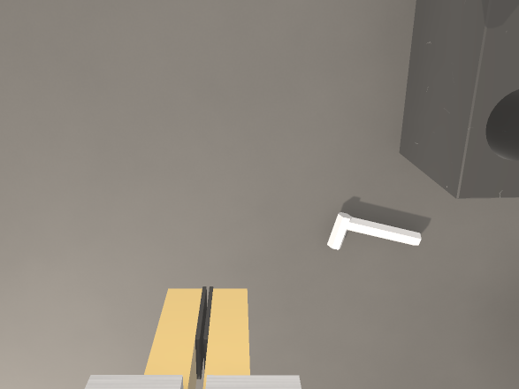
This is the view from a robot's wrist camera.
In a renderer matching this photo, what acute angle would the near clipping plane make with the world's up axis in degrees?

68 deg

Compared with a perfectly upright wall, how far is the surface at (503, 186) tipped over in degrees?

90 deg

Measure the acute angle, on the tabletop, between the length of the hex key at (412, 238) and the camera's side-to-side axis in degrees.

15 deg

